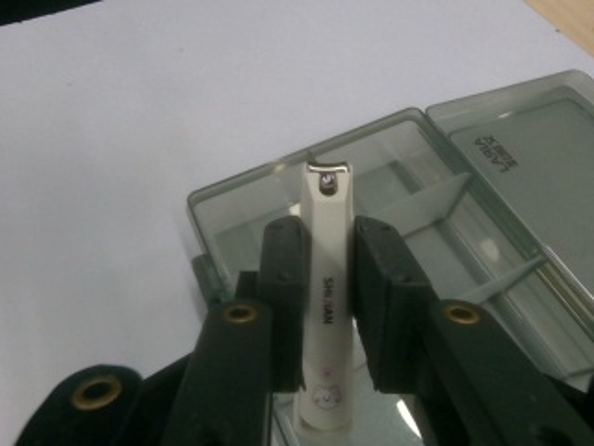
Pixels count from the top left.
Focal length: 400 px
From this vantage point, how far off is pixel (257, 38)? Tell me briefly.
Pixel (257, 38) is at a depth of 30.6 cm.
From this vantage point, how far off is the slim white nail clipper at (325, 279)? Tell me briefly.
The slim white nail clipper at (325, 279) is at a depth of 8.5 cm.
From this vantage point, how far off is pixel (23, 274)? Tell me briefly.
Pixel (23, 274) is at a depth of 21.5 cm.
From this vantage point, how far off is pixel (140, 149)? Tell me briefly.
Pixel (140, 149) is at a depth of 25.6 cm.
